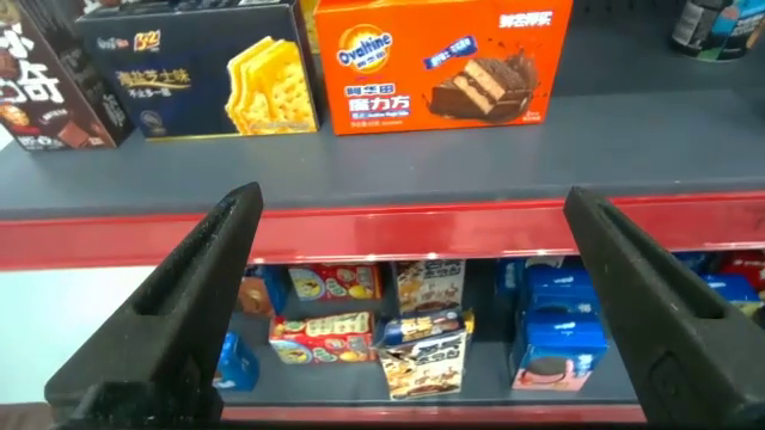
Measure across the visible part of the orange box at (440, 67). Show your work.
Real size ≈ 17.4 cm
Edge pixels: (324, 67), (556, 67)
Size in the image = 556 - 324 = 232 px
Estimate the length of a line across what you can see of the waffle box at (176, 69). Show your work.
Real size ≈ 16.8 cm
Edge pixels: (102, 73), (311, 63)
Size in the image = √((311 - 102)² + (73 - 63)²) = 209 px
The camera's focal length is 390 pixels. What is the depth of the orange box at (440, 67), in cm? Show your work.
Distance from the camera = focal length × real size / size in the image = 390 × 17.4 / 232 = 29.2 cm
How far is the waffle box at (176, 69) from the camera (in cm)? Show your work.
Distance from the camera = focal length × real size / size in the image = 390 × 16.8 / 209 = 31.3 cm
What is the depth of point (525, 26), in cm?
27.3
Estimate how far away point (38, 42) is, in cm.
28.8
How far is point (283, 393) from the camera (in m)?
0.612
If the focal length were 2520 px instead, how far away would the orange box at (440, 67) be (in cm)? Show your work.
Distance from the camera = focal length × real size / size in the image = 2520 × 17.4 / 232 = 189.0 cm
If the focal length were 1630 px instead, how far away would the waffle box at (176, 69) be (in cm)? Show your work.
Distance from the camera = focal length × real size / size in the image = 1630 × 16.8 / 209 = 131.0 cm
